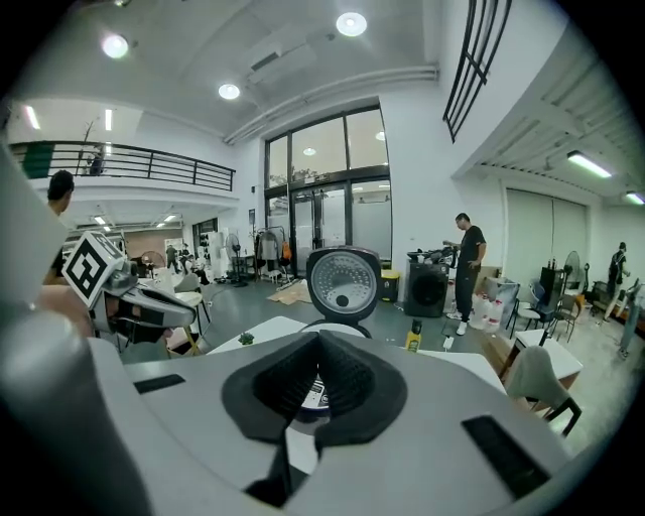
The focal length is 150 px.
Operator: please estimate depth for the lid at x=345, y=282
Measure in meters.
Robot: 0.520 m
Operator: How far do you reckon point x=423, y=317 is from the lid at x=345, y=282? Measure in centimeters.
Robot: 229.7 cm
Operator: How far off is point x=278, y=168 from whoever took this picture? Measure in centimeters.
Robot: 405.0 cm
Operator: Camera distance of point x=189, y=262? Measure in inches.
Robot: 163.0 in
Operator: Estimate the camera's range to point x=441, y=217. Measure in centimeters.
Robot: 232.0 cm
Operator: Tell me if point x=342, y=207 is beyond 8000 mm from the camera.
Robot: no
